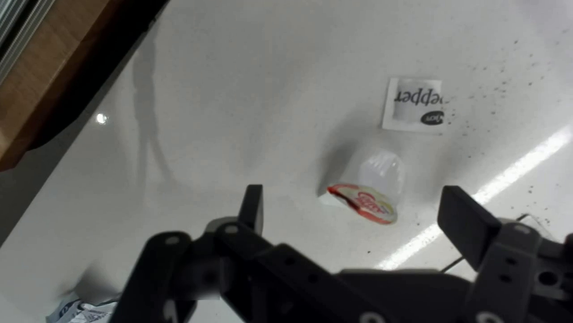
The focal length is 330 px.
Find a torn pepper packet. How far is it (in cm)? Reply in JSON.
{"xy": [414, 106], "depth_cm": 16.2}
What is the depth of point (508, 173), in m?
0.163
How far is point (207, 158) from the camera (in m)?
0.190
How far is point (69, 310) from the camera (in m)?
0.223
